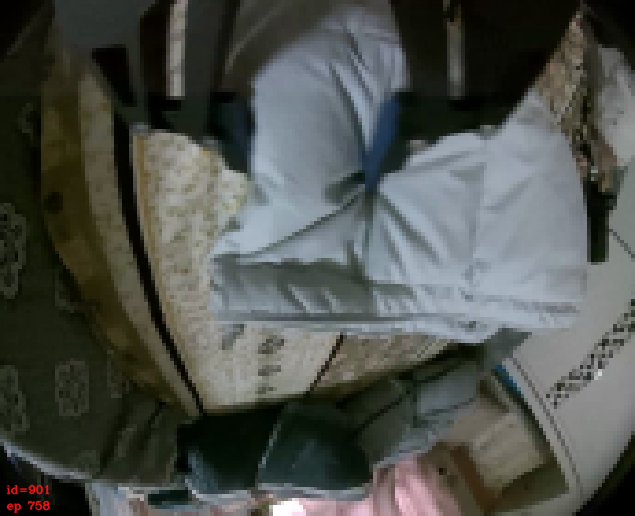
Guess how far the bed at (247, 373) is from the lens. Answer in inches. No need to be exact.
16 in.

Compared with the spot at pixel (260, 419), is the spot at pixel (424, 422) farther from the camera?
Yes.

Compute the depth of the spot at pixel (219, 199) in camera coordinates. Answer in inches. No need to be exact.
8 in.

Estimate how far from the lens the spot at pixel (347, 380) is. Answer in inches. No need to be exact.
25 in.

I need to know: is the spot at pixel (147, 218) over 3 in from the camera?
Yes.

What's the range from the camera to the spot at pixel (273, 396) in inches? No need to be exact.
22 in.

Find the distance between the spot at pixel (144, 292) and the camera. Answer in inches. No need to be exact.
9 in.

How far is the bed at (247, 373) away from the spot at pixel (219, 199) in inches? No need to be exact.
14 in.

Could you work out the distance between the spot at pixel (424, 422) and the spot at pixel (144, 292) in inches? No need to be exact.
45 in.

